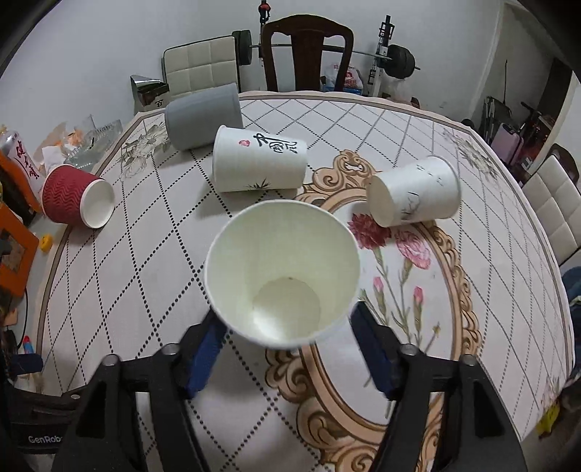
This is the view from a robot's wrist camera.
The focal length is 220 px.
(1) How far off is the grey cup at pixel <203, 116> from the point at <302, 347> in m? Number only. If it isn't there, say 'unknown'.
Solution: 0.286
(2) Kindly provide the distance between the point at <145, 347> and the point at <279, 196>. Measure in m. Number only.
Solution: 0.206
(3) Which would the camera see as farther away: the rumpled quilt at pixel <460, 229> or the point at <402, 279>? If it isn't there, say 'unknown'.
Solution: unknown
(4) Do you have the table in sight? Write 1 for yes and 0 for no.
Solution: 1
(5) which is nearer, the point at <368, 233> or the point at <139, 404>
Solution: point at <139, 404>
